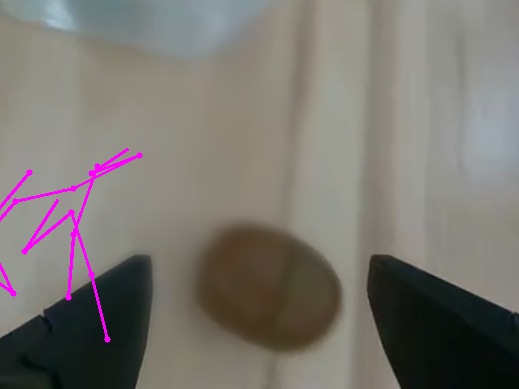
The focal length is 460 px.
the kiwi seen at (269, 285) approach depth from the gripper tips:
7.1 centimetres
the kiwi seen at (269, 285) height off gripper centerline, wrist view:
4.3 centimetres down
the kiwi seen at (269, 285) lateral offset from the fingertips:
0.9 centimetres right
